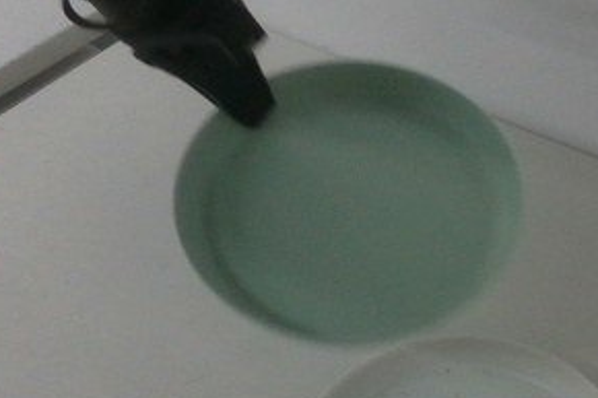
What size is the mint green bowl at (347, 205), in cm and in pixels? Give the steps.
Physical size ≈ 18.3 cm
Edges: (176, 202), (520, 202)
Apparent size = 520 - 176 = 344 px
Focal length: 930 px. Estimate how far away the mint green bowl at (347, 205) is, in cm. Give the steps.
Depth = focal length · physical size / apparent size = 930 · 18.3 / 344 = 49.5 cm
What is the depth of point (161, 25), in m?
0.460
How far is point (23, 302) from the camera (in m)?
0.619
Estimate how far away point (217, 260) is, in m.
0.493
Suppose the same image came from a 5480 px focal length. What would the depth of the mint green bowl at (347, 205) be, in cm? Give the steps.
Depth = focal length · physical size / apparent size = 5480 · 18.3 / 344 = 291.5 cm
